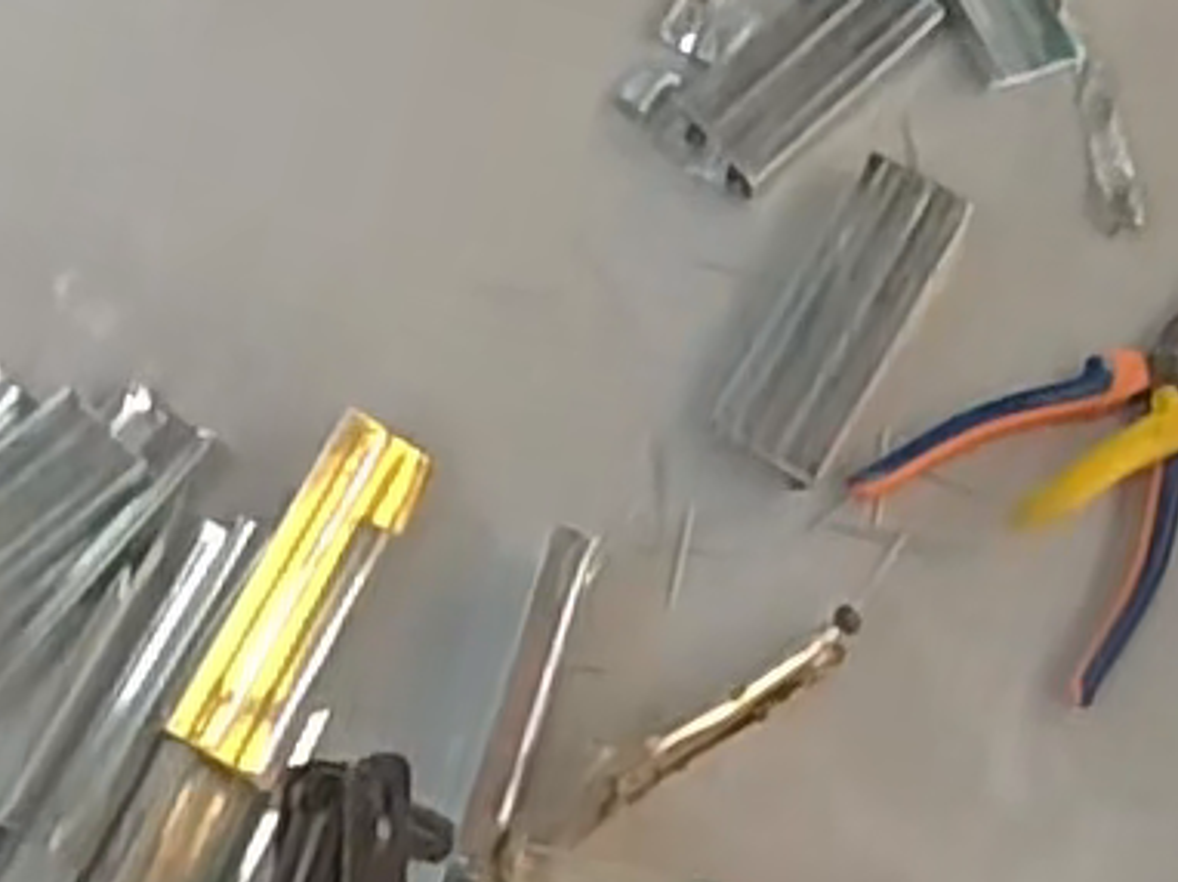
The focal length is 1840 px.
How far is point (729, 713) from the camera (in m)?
0.680
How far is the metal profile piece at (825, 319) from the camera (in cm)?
75.9
